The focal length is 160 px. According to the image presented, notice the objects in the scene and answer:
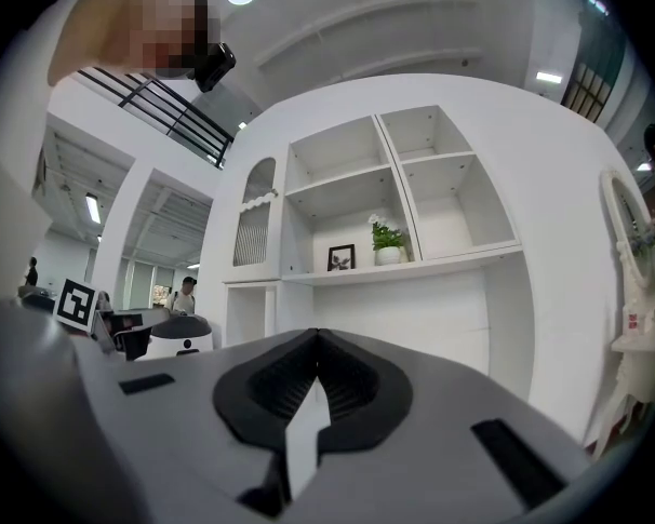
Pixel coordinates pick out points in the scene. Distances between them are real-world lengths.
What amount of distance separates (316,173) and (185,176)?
1.584 m

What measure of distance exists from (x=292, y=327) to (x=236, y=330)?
27.0 centimetres

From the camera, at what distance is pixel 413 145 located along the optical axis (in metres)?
0.636

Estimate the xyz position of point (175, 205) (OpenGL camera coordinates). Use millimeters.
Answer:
(-2300, 827, -1815)

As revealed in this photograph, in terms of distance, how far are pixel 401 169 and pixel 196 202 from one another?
2.273 metres

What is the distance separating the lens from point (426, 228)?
1.971 ft

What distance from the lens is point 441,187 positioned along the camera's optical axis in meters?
0.525

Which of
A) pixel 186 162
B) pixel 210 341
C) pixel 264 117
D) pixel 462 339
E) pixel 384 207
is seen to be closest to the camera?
pixel 462 339

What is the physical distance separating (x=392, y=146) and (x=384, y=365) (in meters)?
0.614

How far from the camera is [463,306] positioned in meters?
0.508

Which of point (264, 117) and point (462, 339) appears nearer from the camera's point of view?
point (462, 339)

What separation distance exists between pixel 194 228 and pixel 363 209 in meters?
3.326

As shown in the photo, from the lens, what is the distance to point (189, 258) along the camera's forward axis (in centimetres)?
412.4

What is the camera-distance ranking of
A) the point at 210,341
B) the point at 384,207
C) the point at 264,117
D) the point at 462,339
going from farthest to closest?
1. the point at 264,117
2. the point at 210,341
3. the point at 384,207
4. the point at 462,339

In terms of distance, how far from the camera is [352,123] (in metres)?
0.559

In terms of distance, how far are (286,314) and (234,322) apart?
10.60 inches

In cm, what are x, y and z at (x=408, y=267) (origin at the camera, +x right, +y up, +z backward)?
(19.6, -1.4, -37.6)

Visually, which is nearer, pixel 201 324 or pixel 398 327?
pixel 398 327

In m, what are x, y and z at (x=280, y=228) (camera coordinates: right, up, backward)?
(-0.159, 0.113, -0.528)

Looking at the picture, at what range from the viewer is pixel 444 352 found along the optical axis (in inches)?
19.64

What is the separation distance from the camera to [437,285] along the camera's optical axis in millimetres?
564

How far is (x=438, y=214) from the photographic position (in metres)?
0.590
